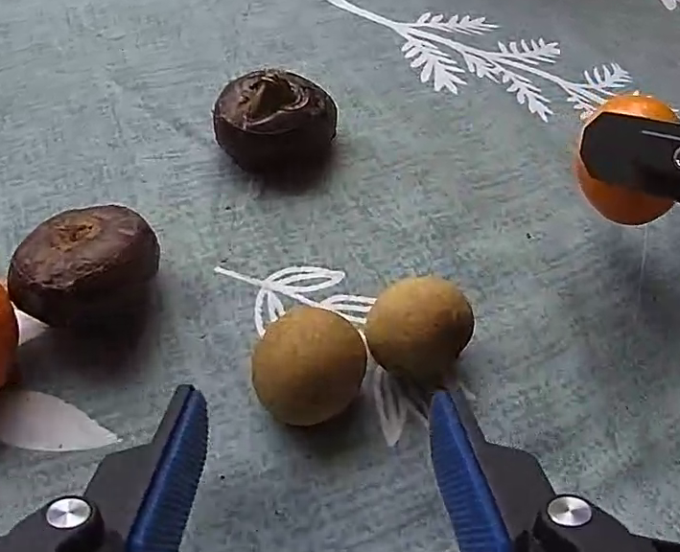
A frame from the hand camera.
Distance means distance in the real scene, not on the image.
Going straight from pixel (417, 74) to pixel (416, 158) covers two inches.
Between pixel (487, 11) and pixel (67, 366), the lens is nearest to pixel (67, 366).
The segment joining pixel (136, 525) and pixel (487, 11) has a length of twelve inches.
From where the picture was taken, pixel (417, 74) is about ten inches away.
Pixel (215, 36) appears at a camera distance of ten inches.
In this photo, of pixel (136, 525) and pixel (571, 35), the more distant one is pixel (571, 35).
The photo places pixel (416, 158) at a depth of eight inches.
